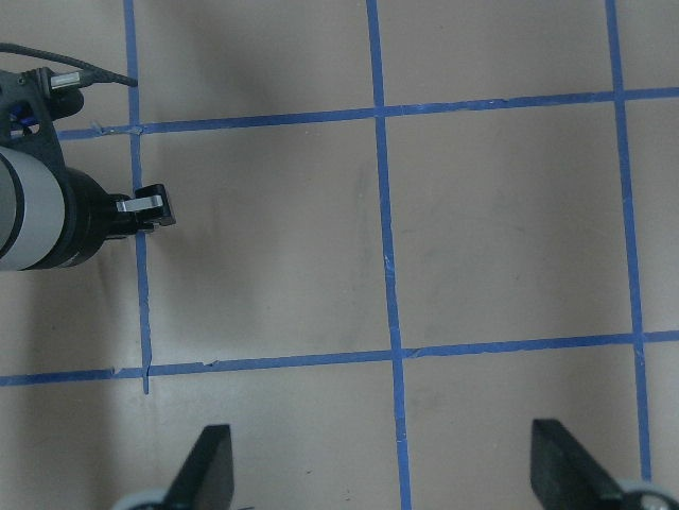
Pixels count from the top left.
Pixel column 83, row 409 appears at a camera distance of 19.2 inches.
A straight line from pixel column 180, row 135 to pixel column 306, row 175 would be 5.1 inches long.
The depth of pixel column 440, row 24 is 19.2 inches.
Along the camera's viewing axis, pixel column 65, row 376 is 19.2 inches out.
